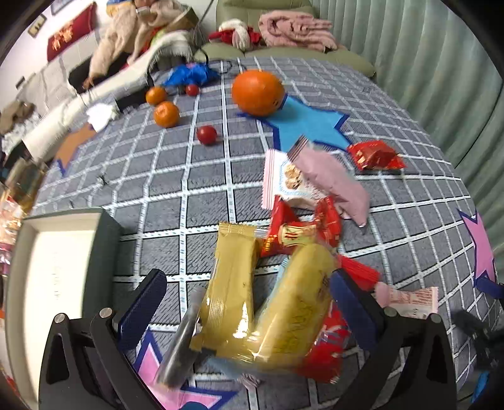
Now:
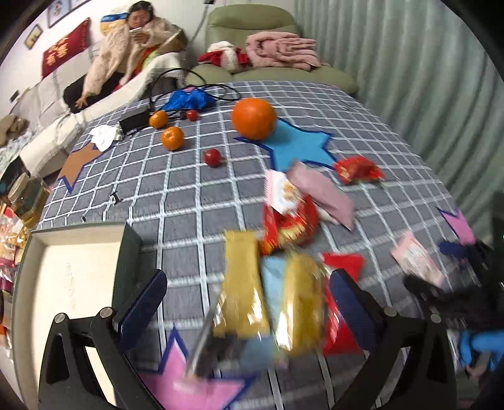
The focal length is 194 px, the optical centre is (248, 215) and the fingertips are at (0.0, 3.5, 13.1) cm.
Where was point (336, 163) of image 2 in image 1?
[351, 147]
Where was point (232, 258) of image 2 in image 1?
[223, 257]
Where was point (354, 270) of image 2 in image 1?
[363, 281]
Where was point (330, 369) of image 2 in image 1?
[319, 396]
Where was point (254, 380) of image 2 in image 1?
[231, 397]
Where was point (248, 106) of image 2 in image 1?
[250, 78]
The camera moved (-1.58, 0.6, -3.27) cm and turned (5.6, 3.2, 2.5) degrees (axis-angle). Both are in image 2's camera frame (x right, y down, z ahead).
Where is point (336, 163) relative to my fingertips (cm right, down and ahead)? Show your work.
In image 1: (351, 147)
Lens distortion: too large to triangulate
Depth ~ 23.6 cm
Right of the camera ~ 12.0 cm
Down from the camera ~ -6.9 cm
From the fingertips = (right, down, depth) - fingertips = (12.0, -6.9, 23.6) - (0.0, 3.5, 13.1) = (12.0, -10.4, 10.5) cm
Between the fingers? no
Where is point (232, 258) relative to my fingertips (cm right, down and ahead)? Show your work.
In image 1: (223, 257)
Lens distortion: small
With the camera's turn undone = (223, 257) rotated by (-5.6, -3.2, -2.5) degrees = (213, 279)
Disparity in y = 279 - 258 = 21 px
Pixels from centre = 279 - 215 = 64 px
Depth = (focal length * move down - pixels from centre * move ahead) / disparity = (194 * 0.6 - 64 * (-3.27)) / 21 = (116.4 - (-209.28)) / 21 = 325.68 / 21 = 15.5 cm
Right of the camera = (x - centre x) * depth / focal length = (232 - 248) * 15.5 / 194 = -1.3 cm
Down from the camera = (y - centre y) * depth / focal length = (258 - 215) * 15.5 / 194 = 3.4 cm
From the fingertips = (right, down, depth) - fingertips = (-1.3, 3.4, 15.5) - (0.0, 3.5, 13.1) = (-1.3, -0.1, 2.4) cm
Between the fingers? no
